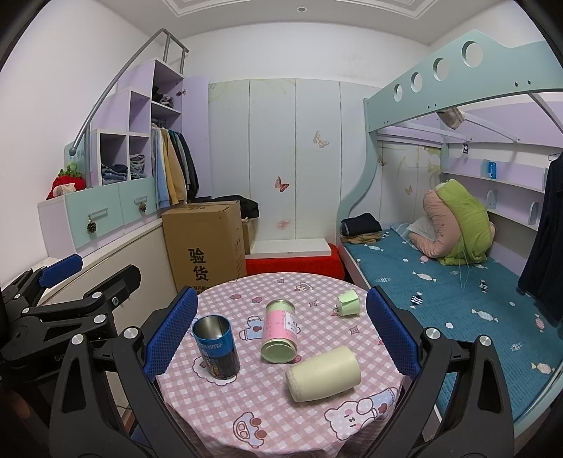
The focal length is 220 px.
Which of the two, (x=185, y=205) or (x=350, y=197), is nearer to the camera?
(x=185, y=205)

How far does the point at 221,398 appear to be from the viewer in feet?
0.888

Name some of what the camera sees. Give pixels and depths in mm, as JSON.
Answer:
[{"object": "bunk bed", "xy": [440, 289], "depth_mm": 941}, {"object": "cream cup", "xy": [323, 368], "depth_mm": 268}, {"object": "small green cup", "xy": [348, 302], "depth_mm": 464}, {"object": "cardboard box", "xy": [204, 243], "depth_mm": 1220}]

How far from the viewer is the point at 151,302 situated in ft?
3.401

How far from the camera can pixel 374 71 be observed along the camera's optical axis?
1.528 meters

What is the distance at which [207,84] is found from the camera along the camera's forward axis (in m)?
1.522

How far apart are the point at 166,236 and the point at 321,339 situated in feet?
3.775

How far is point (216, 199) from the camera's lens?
1.800 metres

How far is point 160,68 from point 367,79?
1.798 m

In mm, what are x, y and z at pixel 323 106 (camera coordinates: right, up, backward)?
(363, 1044, -1650)

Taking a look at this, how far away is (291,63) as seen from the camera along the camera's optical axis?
1.541 meters

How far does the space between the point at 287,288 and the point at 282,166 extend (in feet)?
4.497

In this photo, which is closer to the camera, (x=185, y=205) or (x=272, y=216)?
(x=185, y=205)

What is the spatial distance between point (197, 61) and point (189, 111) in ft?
1.906

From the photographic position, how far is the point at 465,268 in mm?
1058

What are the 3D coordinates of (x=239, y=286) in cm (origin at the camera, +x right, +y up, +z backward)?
(-13.3, -18.5, -64.6)

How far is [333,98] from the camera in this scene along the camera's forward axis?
5.329ft

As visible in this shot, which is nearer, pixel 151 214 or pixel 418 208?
pixel 151 214
